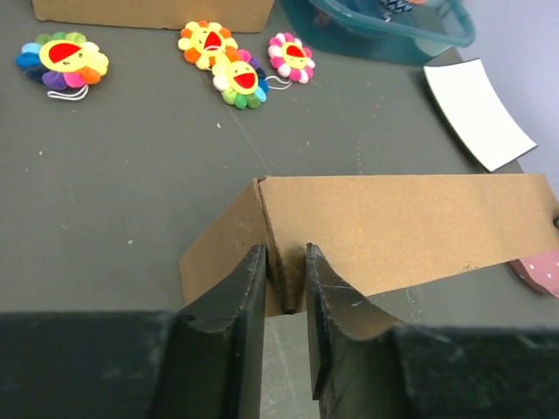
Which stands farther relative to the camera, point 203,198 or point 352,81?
point 352,81

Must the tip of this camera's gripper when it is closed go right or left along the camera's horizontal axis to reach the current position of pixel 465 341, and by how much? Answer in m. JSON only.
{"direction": "right", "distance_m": 0.016}

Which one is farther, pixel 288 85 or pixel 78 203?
pixel 288 85

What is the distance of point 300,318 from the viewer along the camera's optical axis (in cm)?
33.5

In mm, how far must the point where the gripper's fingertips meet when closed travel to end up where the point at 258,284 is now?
42

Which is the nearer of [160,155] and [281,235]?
[281,235]

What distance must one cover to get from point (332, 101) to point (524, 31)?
1.615 feet

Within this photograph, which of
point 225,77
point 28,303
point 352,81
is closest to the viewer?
point 28,303

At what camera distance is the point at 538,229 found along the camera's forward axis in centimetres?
24.5

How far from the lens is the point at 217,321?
0.071m

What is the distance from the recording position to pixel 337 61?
518mm

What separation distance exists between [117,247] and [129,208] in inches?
1.46

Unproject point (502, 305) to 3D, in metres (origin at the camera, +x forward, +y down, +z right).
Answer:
(0.474, 0.133, 0.307)

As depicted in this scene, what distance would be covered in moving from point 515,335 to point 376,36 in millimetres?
541

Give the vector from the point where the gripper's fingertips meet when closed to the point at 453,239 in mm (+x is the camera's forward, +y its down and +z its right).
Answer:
(47, -2, 97)

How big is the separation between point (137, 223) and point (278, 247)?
0.203 metres

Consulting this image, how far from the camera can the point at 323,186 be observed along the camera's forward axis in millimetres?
166

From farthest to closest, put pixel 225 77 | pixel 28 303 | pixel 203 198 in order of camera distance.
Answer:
pixel 225 77, pixel 203 198, pixel 28 303

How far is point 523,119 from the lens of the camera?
26.91 inches

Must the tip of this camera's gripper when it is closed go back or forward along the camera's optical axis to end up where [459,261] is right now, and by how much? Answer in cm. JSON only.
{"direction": "forward", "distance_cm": 4.2}

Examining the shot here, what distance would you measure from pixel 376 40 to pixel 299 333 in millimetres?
430

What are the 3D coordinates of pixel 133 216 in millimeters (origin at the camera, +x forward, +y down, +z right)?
(302, 5, -134)

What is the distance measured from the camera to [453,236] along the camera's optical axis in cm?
19.7

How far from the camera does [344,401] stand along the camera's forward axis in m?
0.066

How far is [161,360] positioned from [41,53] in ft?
1.216

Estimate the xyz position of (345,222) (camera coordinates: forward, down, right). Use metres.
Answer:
(0.164, 0.006, 0.030)

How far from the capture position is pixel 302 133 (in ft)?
1.411
